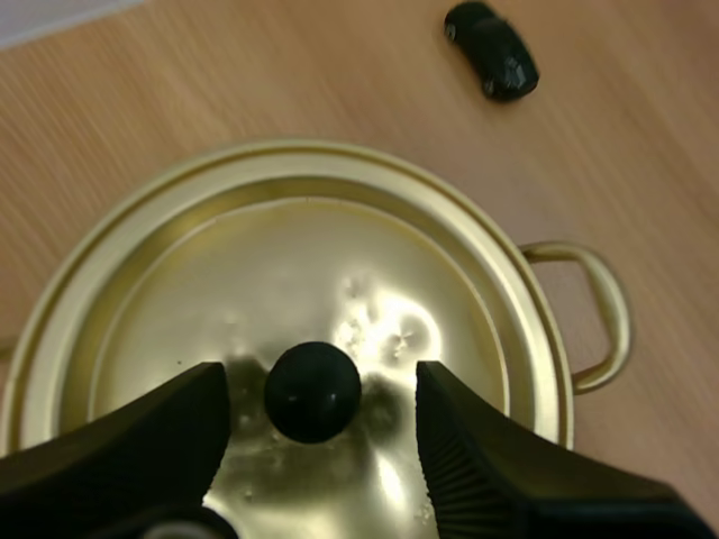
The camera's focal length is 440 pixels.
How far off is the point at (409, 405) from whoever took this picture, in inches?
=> 5.5 inches
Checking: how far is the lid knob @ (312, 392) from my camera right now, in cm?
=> 11.2 centimetres
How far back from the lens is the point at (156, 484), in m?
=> 0.088 metres
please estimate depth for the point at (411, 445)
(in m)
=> 0.138 metres
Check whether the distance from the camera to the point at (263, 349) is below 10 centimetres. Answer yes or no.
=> no
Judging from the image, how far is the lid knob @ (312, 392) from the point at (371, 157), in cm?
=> 8.6 centimetres
